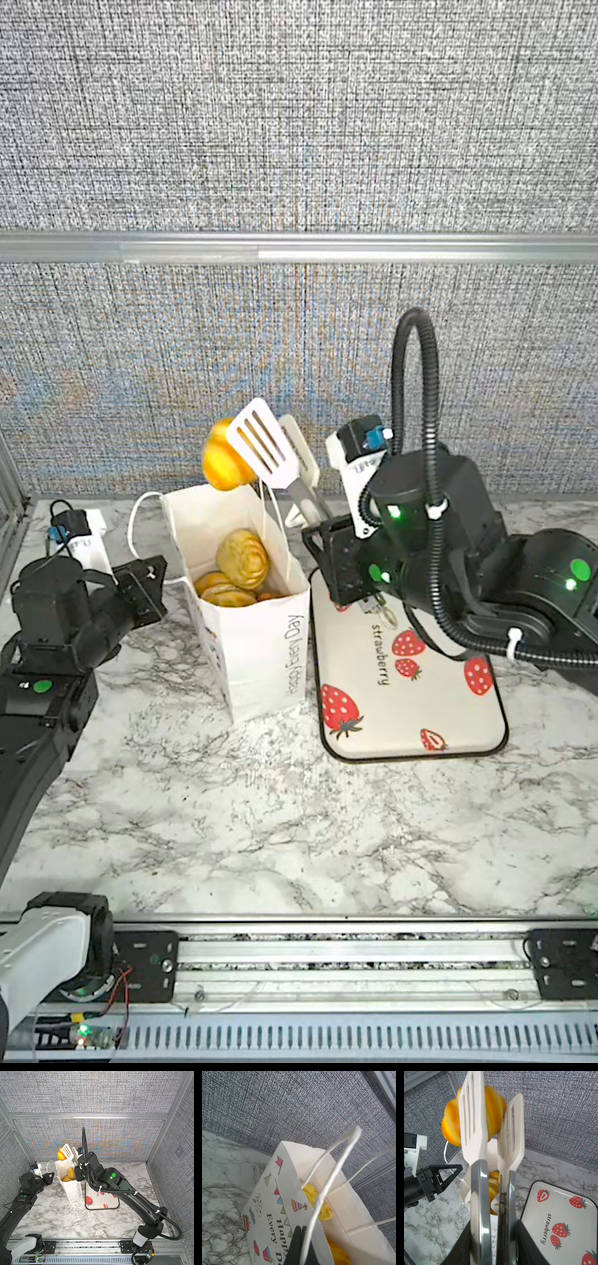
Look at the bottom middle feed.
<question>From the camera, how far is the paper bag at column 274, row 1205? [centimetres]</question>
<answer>about 14.7cm</answer>
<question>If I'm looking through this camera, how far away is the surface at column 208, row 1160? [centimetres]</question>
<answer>about 33.3cm</answer>
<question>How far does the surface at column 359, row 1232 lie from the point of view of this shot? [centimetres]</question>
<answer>about 17.2cm</answer>
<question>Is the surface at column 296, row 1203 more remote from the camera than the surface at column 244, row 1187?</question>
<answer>no</answer>
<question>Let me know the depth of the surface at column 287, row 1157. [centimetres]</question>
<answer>about 13.2cm</answer>
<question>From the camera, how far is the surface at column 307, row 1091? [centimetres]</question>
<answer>about 38.2cm</answer>
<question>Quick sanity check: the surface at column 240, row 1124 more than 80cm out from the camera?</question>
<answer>no</answer>
